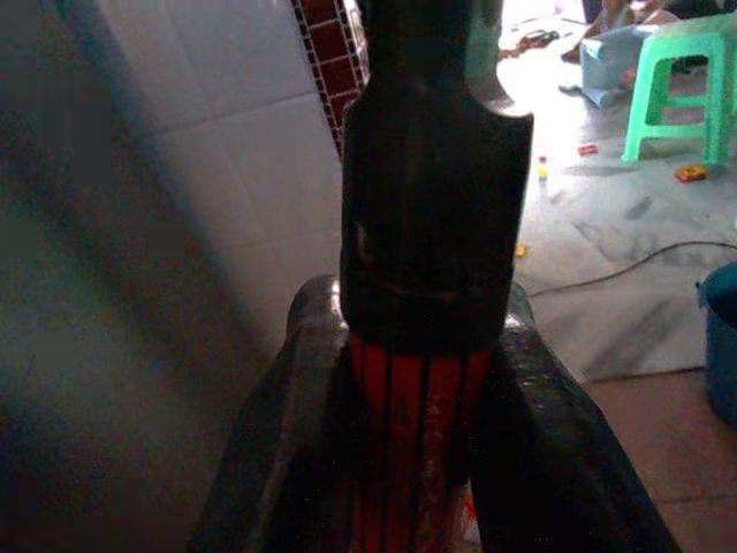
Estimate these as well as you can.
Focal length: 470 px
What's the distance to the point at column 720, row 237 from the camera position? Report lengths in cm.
~126.5 cm

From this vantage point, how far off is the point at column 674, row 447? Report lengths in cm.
~86.4 cm

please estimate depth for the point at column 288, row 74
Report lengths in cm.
~67.6 cm

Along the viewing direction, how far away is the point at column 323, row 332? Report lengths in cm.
~7.0 cm

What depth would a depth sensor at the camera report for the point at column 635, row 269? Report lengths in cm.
~126.2 cm

